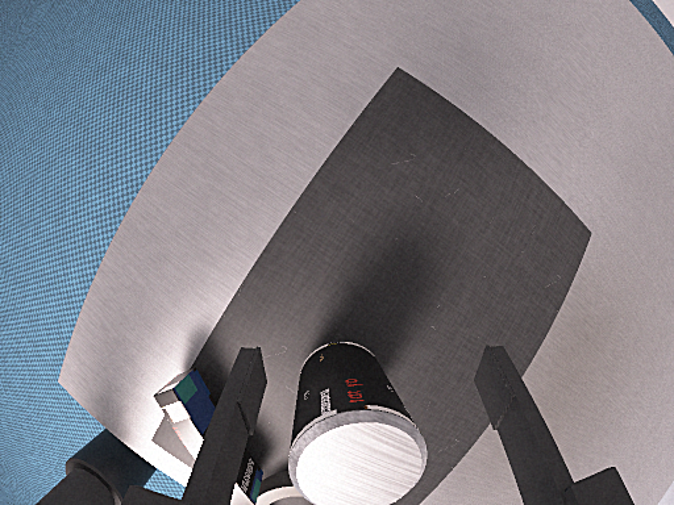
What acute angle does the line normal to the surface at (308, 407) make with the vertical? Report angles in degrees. 90
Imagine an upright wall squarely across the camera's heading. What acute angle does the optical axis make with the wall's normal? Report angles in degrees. 86
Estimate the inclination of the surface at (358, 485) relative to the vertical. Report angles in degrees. 90
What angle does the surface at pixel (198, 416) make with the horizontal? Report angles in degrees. 89
